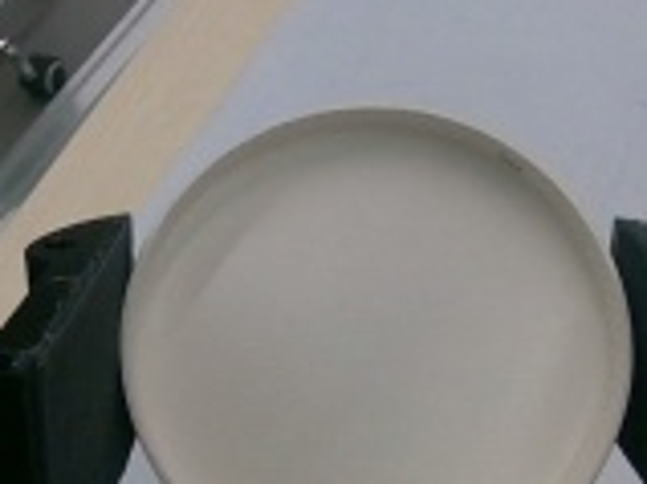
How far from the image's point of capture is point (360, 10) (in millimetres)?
491

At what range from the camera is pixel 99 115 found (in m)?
0.51

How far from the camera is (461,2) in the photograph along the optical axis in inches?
19.17

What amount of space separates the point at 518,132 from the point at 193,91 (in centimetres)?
18.2

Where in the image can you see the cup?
(372,368)

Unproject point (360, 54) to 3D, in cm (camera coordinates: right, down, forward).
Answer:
(1.9, -10.1, 47.9)

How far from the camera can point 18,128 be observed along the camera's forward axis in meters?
1.33

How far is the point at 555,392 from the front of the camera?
87 millimetres

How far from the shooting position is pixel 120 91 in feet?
1.68

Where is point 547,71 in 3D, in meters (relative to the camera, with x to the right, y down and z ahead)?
(0.115, -0.088, 0.462)

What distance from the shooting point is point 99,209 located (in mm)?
476

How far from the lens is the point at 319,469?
8.4 centimetres
